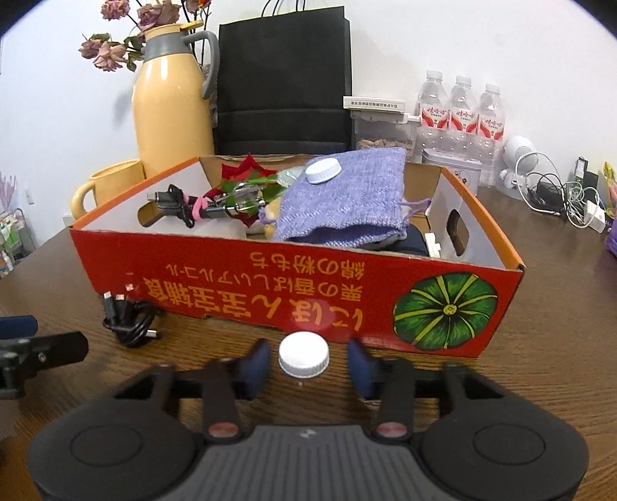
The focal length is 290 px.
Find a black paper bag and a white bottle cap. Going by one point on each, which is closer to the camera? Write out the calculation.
Black paper bag: at (285, 68), depth ≈ 41.0 cm
White bottle cap: at (303, 352), depth ≈ 15.9 cm
Compare the depths: 15.9 < 41.0
Closer: white bottle cap
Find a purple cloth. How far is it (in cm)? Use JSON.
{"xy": [354, 209], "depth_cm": 16.9}
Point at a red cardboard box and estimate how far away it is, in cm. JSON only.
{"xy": [446, 305], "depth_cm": 14.0}
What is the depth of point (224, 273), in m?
0.160
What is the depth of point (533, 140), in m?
0.434
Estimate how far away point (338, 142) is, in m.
0.463
